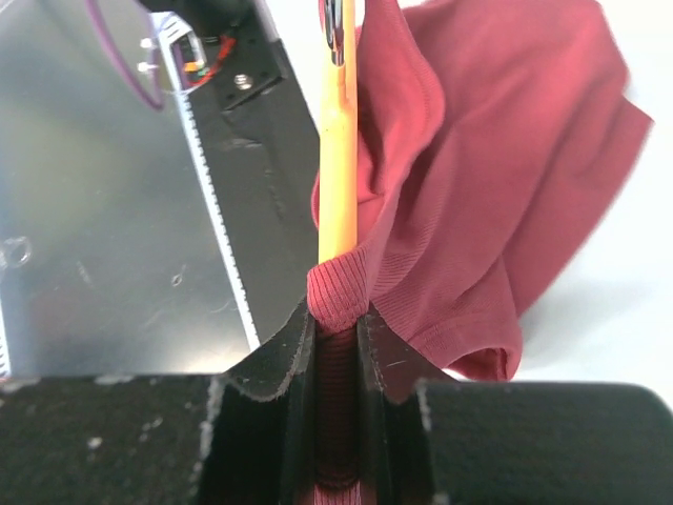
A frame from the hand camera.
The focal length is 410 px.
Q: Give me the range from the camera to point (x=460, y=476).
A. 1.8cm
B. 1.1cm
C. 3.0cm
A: C
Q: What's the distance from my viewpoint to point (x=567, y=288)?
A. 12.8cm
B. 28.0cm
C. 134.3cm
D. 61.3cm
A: B
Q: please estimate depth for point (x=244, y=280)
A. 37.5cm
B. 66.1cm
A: A
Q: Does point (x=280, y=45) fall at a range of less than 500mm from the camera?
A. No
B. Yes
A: B
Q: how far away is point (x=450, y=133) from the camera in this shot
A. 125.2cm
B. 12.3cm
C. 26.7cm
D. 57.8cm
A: C
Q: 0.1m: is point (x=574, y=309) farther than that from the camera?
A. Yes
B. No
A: A
